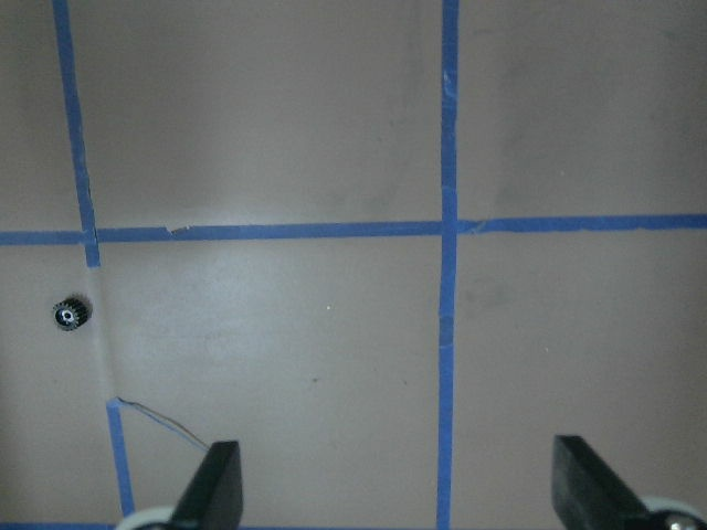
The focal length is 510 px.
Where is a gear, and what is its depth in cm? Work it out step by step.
Pixel: (70, 311)
Edge pixels: (55, 321), (86, 306)
Size in pixels = sqrt((86 - 55)**2 + (321 - 306)**2) = 34 px
Physical size ~ 2.4 cm
Distance = focal length * physical size / size in pixels = 510 * 2.4 / 34 = 36.0 cm
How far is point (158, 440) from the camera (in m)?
0.39
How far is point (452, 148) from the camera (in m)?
0.33
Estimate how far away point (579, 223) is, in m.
0.34
